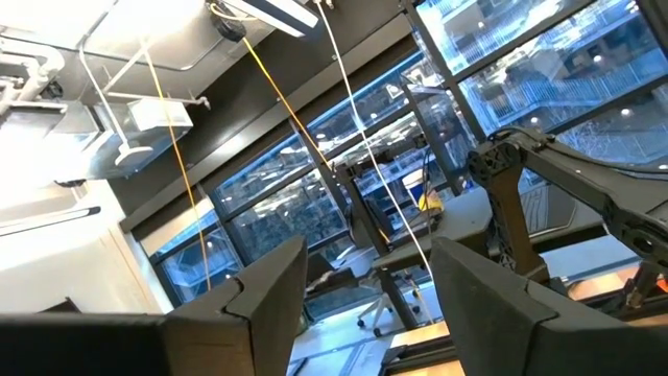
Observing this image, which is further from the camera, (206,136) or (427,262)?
(206,136)

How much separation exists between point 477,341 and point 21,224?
420.6cm

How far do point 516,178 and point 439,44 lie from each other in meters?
2.691

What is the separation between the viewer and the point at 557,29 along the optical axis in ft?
8.567

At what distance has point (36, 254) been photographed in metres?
3.679

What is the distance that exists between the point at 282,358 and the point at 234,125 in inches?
154.10

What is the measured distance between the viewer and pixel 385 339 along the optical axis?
9.645 feet

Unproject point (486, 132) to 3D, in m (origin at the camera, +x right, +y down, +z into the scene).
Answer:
(1.303, -0.517, 2.932)

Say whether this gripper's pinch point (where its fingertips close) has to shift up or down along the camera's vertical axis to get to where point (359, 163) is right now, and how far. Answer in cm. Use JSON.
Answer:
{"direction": "up", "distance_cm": 13.0}

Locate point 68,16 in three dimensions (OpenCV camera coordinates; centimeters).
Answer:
(-180.5, -117.6, 224.6)

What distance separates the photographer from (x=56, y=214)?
3.350 meters

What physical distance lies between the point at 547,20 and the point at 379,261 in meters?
2.517

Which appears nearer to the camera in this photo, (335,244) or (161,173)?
(335,244)

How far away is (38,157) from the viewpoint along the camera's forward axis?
2.891 metres

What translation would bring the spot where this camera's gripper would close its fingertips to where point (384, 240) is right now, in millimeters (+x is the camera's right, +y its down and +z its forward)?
(181, 179, 1255)

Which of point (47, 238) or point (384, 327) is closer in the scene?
point (384, 327)

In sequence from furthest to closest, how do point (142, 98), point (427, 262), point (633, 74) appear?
1. point (142, 98)
2. point (633, 74)
3. point (427, 262)

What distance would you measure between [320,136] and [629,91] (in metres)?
2.577

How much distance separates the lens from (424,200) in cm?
152.6

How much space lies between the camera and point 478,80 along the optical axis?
2.866 meters

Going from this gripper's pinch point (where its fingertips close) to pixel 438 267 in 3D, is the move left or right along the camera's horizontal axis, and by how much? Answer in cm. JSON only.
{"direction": "right", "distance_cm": 2.0}

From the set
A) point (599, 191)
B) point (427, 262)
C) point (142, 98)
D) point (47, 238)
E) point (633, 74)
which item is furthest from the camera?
point (47, 238)

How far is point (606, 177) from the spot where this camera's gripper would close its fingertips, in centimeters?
41.5

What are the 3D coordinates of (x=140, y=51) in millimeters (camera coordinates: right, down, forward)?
(-1684, -1196, 2864)

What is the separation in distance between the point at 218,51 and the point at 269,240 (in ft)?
6.974

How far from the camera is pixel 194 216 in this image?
4.313 metres

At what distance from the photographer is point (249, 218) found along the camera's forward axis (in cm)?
404.6
